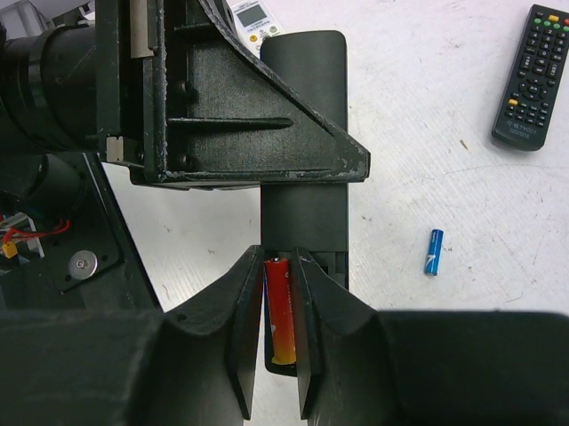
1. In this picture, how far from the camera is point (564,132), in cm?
35.7 cm
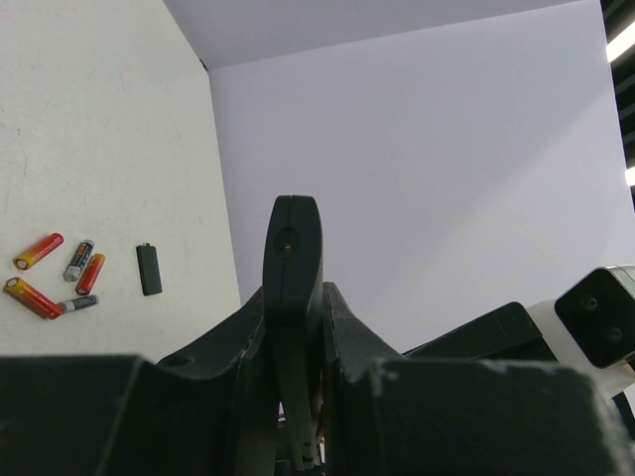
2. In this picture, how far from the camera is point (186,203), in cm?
61.1 cm
